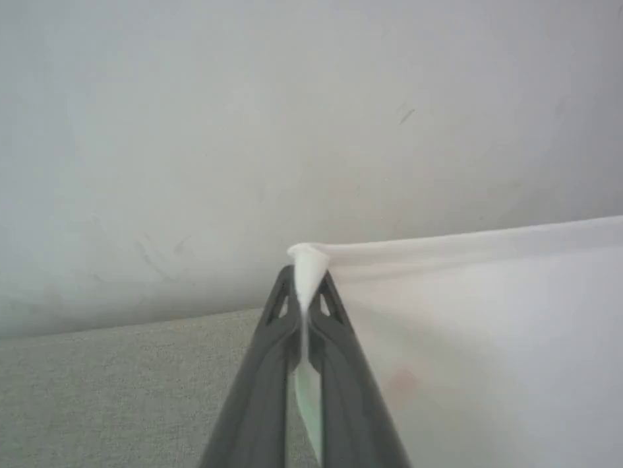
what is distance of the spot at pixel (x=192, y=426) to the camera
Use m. Estimated at 0.217 m.
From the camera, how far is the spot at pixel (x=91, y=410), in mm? 220 mm, roughly.
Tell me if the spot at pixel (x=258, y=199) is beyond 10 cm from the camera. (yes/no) Yes.
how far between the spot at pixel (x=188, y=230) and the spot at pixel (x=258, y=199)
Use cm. My estimate is 7.9 cm.
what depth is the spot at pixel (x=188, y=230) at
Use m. 0.319 m from the camera.
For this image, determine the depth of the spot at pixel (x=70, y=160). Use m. That's 0.250 m.
